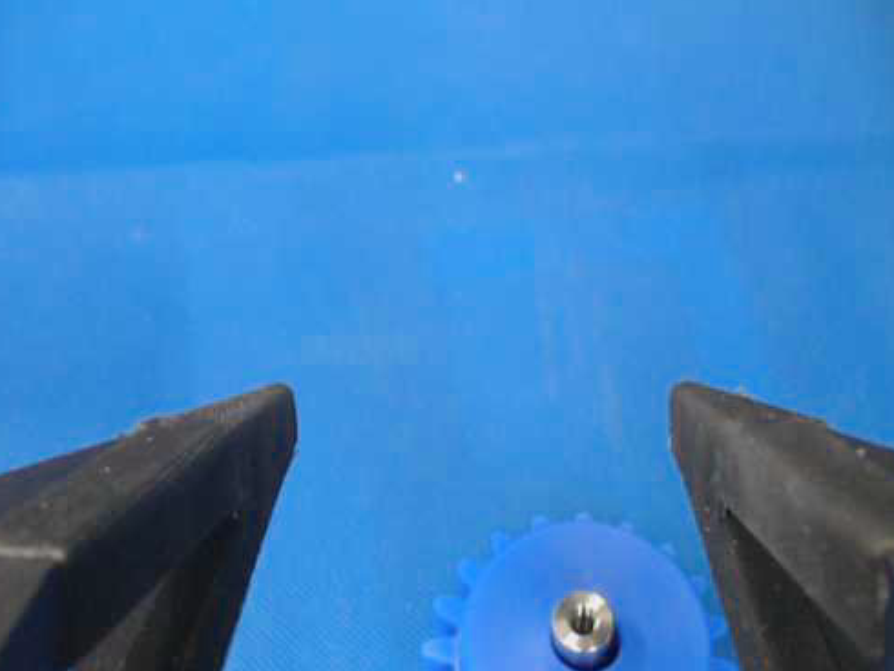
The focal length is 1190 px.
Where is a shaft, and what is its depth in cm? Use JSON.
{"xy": [582, 624], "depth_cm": 22.2}
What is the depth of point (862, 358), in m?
0.310
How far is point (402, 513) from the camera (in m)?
0.284
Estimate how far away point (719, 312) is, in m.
0.316
